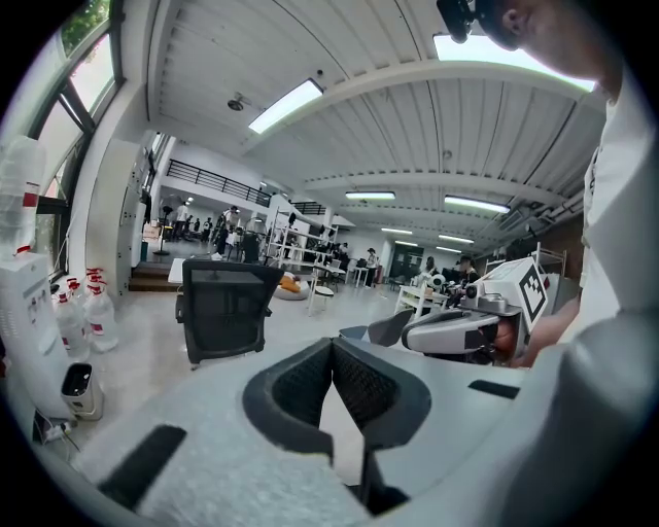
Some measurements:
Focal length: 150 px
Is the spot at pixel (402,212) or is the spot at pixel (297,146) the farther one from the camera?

the spot at pixel (402,212)

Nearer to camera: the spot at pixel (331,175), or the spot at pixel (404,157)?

the spot at pixel (404,157)

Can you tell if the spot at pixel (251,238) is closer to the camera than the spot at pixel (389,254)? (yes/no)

yes

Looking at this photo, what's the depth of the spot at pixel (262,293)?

0.81 m

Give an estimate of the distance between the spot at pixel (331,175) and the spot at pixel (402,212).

2.44 m

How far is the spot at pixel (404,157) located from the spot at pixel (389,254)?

3.52 m

